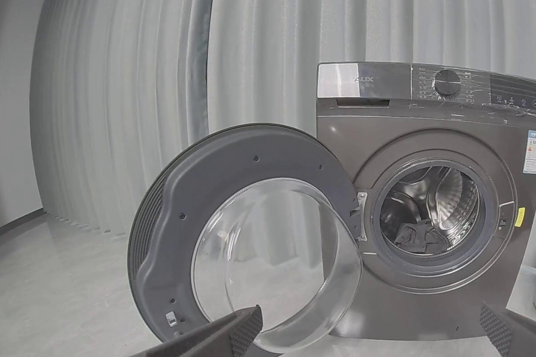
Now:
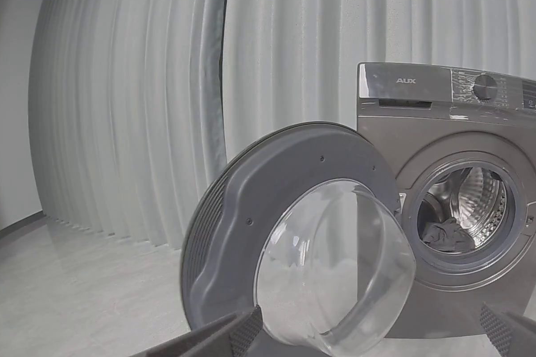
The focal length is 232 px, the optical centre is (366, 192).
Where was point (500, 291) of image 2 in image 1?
[474, 295]
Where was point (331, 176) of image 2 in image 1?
[268, 175]
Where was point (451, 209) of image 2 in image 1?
[428, 210]
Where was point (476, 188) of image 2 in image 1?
[457, 189]
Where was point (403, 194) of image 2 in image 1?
[364, 193]
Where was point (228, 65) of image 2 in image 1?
[212, 67]
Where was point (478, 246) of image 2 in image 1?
[450, 248]
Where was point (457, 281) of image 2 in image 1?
[425, 283]
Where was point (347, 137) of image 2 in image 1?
[287, 138]
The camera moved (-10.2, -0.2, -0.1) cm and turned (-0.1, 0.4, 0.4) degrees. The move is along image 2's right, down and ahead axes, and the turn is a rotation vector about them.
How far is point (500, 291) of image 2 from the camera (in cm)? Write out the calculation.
Same point in image 1: (474, 295)
Lens distortion: too large to triangulate
Depth ≈ 65.0 cm
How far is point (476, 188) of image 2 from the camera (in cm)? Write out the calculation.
Same point in image 1: (457, 189)
Lens distortion: too large to triangulate
Depth ≈ 86.1 cm
